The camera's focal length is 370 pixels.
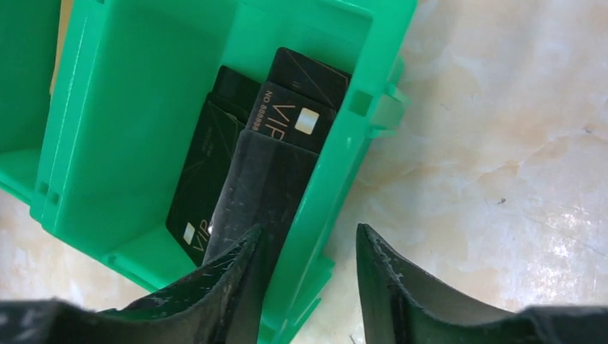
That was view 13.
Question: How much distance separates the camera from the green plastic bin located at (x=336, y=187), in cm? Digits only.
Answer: 12.5

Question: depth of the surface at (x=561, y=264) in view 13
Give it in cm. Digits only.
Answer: 16.2

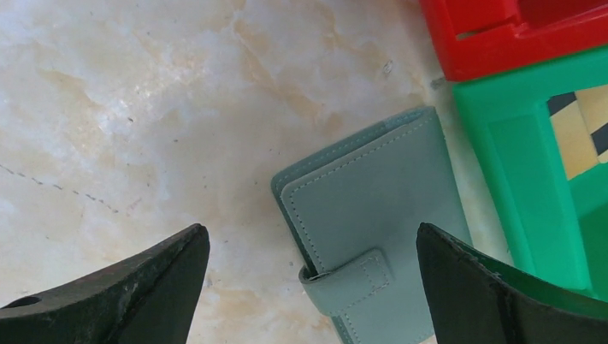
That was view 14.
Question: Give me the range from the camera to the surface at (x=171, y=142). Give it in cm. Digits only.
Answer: 15.3

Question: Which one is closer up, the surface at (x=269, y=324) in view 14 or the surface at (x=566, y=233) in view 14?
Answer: surface at (x=566, y=233) in view 14

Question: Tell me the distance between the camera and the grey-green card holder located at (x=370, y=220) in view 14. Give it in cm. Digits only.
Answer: 15.1

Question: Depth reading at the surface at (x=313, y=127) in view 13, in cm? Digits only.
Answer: 17.6

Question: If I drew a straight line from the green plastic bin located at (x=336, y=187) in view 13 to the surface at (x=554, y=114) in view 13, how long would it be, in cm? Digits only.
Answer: 11.1

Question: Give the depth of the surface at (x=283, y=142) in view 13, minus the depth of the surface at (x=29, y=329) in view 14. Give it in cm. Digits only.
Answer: 11.8

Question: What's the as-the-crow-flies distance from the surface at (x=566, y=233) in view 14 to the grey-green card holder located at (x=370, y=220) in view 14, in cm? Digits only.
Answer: 7.9

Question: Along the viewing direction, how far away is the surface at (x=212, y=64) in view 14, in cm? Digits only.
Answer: 14.7

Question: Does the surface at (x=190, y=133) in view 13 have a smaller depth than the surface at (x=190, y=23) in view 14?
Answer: no

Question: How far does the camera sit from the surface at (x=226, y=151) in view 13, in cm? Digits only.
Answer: 20.5

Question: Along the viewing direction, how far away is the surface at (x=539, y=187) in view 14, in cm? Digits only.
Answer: 13.8

